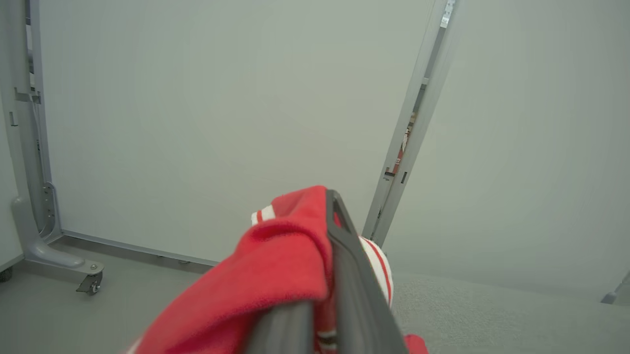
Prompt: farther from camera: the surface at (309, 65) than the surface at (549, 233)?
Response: No.

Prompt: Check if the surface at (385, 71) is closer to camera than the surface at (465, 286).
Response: No.

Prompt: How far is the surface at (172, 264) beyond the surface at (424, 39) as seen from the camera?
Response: 27.2cm.

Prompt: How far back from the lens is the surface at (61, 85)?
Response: 62.1cm.

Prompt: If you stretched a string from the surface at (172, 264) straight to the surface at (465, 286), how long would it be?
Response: 90.4cm.

